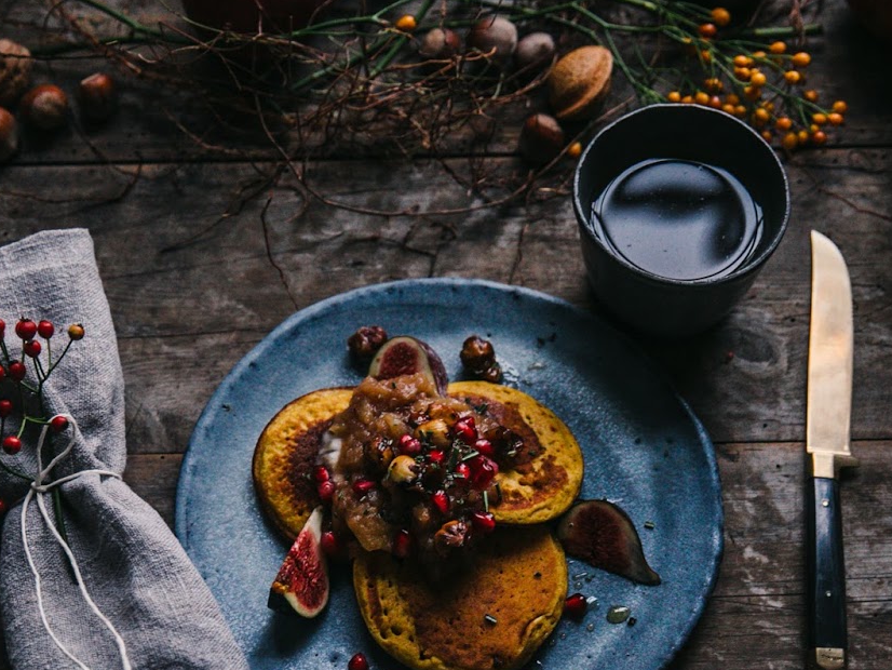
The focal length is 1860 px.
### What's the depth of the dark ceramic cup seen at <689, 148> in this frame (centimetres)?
~90.2cm.

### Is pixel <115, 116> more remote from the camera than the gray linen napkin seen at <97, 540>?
Yes.

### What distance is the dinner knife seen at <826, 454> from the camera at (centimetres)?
~87.8cm.

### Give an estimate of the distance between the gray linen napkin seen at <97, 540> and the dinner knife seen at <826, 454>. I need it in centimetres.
~34.1cm.

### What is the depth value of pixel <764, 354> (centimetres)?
~90.6cm.

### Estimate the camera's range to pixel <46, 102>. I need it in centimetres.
~94.1cm.

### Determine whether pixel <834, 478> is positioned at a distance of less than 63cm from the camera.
No.

